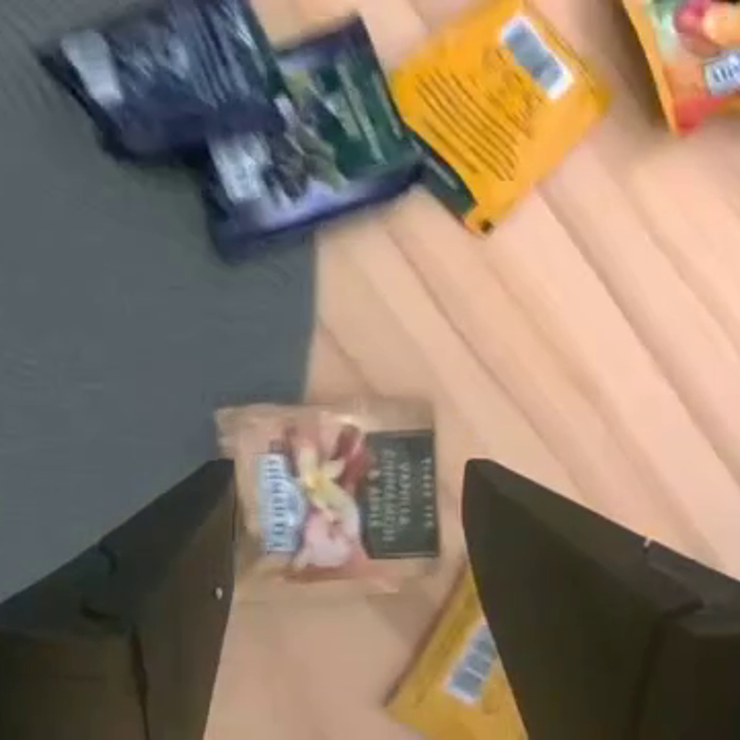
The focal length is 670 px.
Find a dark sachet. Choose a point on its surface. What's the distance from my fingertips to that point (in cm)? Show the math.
Where the fingertips would meet: at (359, 487), depth ≈ 10.9 cm
Dark sachet: at (169, 70), depth ≈ 21.0 cm
Ahead = object depth - fingertip depth = 21.0 - 10.9 = 10.1 cm
Right of the fingertips ≈ -5.0 cm
Down from the fingertips ≈ -11.4 cm
Distance = √(ahead² + right² + down²) = √(10.1² + (-5.0)² + (-11.4)²) = 16.0 cm
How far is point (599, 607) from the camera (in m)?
0.068
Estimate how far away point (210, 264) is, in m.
0.226
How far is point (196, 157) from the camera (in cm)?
21.9
